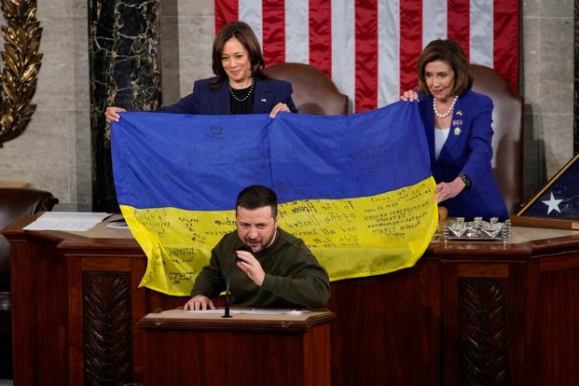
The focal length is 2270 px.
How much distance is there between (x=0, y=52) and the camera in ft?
61.1

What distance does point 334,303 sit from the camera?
41.4ft

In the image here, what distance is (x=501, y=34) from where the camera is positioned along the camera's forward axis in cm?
1834

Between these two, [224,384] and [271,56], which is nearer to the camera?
[224,384]

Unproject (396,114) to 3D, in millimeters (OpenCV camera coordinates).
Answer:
(636, -468, 13492)

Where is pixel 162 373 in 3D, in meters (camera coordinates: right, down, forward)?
(-0.53, 0.76, 9.52)

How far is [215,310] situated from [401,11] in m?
8.63

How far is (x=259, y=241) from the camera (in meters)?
10.3

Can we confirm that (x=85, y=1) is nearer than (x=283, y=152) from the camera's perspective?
No

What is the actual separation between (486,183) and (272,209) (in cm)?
399

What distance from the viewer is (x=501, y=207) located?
46.6ft

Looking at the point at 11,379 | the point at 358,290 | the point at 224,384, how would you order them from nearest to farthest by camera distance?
the point at 224,384 → the point at 358,290 → the point at 11,379

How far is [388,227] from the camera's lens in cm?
1302

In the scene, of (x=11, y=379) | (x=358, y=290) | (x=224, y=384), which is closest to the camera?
(x=224, y=384)

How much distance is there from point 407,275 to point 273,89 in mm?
2073

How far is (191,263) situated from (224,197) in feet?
2.40

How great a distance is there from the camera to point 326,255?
1260 centimetres

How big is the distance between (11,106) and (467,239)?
681 cm

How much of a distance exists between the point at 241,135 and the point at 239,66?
0.51 metres

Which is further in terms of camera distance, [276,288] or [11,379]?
[11,379]

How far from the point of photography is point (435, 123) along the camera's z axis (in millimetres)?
14055

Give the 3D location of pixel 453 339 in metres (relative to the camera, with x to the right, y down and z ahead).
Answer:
(0.89, 0.80, 12.34)

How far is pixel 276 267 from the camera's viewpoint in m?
10.3
